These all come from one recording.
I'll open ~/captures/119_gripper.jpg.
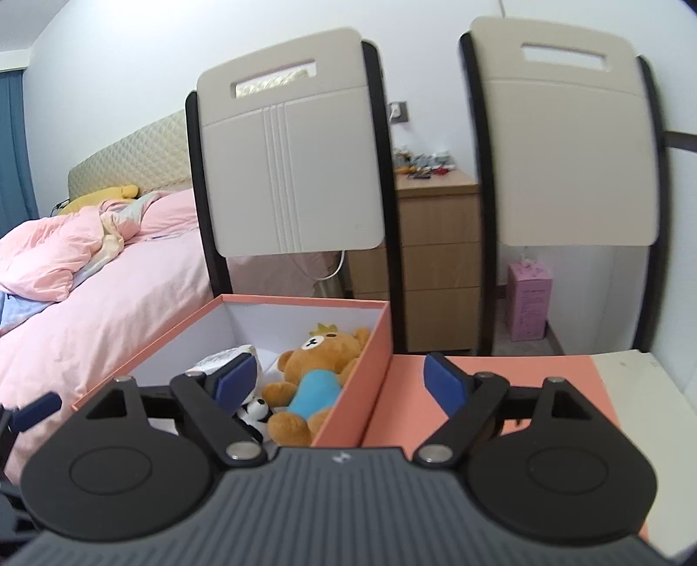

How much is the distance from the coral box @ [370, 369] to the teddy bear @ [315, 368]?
3.1 in

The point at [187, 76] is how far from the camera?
49.0 in

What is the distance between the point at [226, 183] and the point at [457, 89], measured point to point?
40.9 in

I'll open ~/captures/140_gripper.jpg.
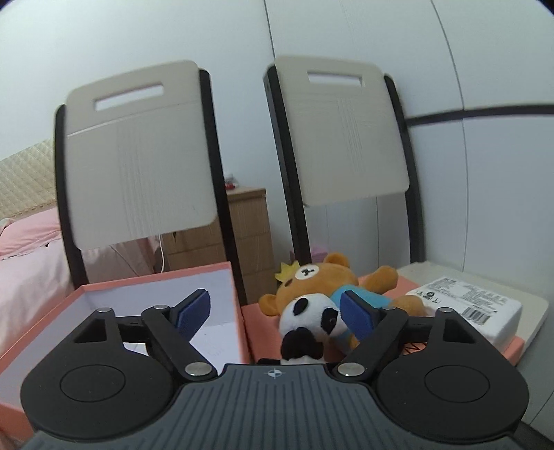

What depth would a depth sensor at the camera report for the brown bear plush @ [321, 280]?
12.5 in

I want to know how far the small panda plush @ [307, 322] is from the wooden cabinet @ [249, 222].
30.0 in

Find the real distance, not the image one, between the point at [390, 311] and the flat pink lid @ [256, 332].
11.2 in

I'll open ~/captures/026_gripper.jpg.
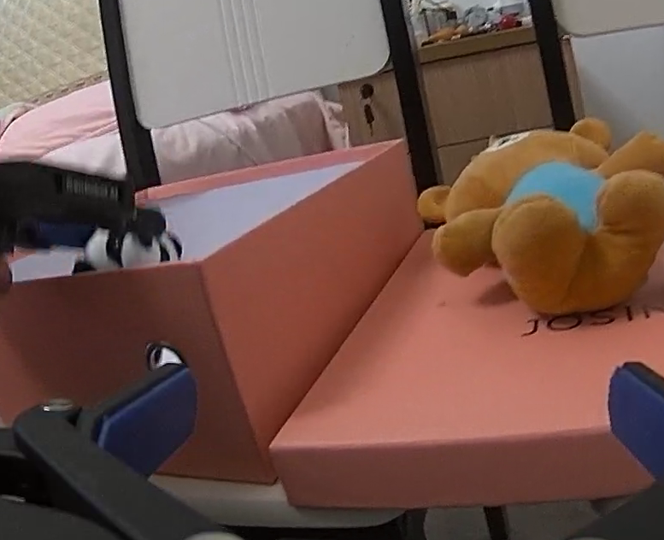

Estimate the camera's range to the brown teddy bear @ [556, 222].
11.4 in

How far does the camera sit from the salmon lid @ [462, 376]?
11.6 in

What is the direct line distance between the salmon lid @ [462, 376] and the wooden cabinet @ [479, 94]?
31.7 in

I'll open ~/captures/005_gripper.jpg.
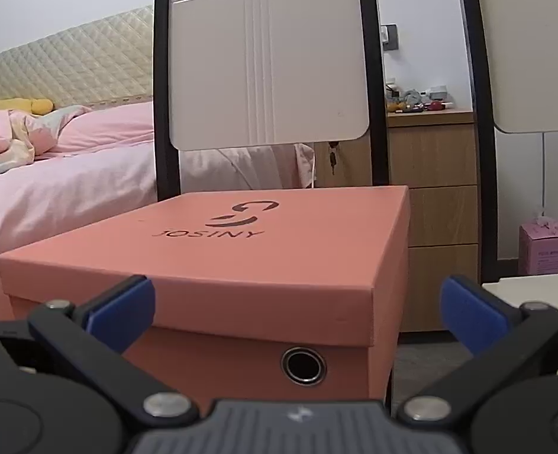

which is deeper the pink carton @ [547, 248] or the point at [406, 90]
the point at [406, 90]

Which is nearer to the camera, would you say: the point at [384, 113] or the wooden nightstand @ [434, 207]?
the point at [384, 113]

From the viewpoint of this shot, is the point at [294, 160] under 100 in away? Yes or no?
yes

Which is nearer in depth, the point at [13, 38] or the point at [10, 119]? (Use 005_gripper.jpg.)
the point at [10, 119]

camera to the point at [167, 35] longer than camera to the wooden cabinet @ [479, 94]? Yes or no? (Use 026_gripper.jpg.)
no

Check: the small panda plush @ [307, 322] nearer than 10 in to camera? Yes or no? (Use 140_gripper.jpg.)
yes

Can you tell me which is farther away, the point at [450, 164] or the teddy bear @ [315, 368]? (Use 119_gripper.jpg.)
the point at [450, 164]

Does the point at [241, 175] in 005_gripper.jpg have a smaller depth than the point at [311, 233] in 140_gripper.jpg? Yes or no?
yes

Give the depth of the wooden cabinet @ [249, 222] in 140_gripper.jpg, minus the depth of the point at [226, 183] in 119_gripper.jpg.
18.1 in

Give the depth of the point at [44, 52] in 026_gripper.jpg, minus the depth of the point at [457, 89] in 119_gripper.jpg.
18.3 in

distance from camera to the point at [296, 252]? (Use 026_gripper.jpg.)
13.5 in

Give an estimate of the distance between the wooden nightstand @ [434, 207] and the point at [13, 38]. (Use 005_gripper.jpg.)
79.7 in

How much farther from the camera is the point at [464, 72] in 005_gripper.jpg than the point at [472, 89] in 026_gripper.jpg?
10.5 in

